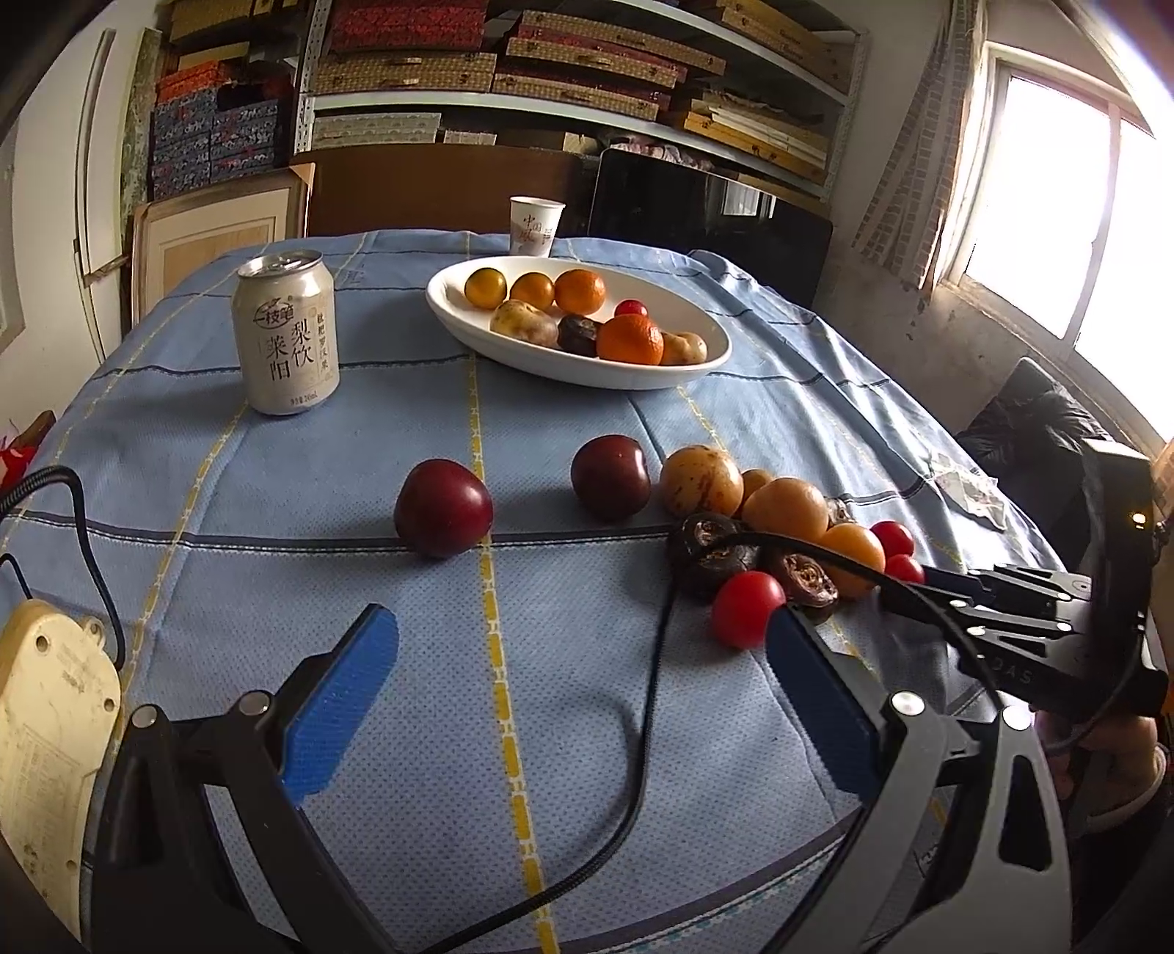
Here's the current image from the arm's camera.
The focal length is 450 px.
> If a robot cleared objects in order of distance from the camera, nearest first, would the red fruit at column 442, row 505 be cleared before the paper cup?
Yes
> Would a camera move just long enough to touch the red fruit at column 442, row 505 be too short to touch the paper cup?
Yes
